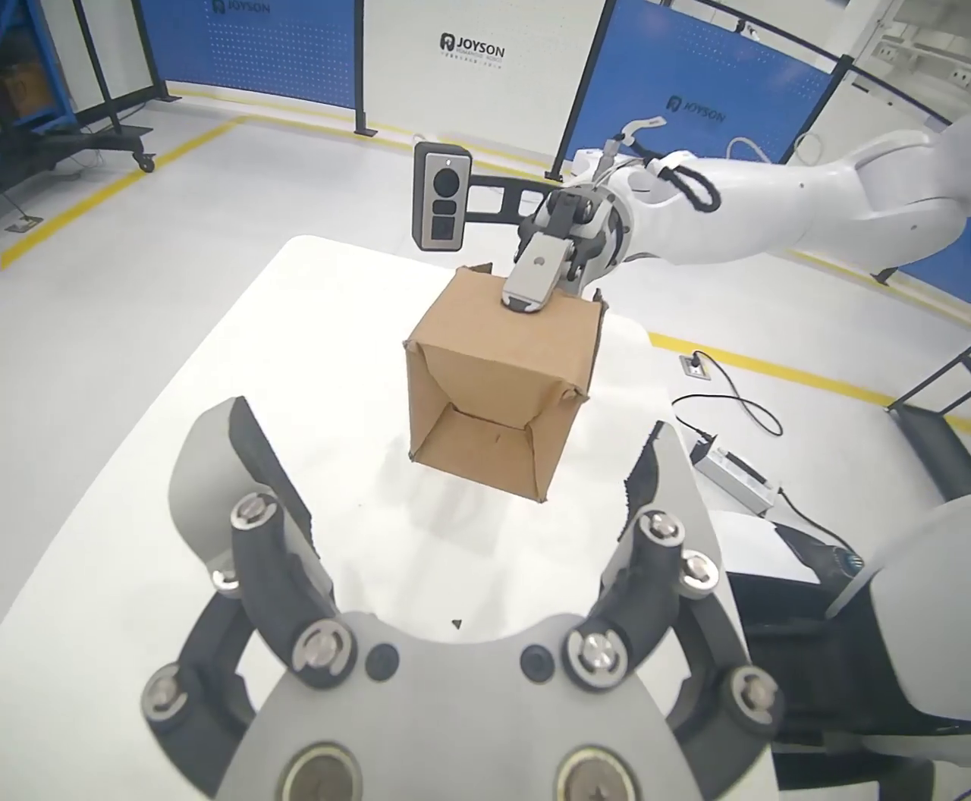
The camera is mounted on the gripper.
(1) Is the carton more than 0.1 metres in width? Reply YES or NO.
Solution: NO
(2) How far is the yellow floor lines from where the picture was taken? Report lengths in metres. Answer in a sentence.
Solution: It's roughly 1.560 metres from the lens.
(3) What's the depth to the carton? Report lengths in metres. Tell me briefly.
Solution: Roughly 0.147 metres.
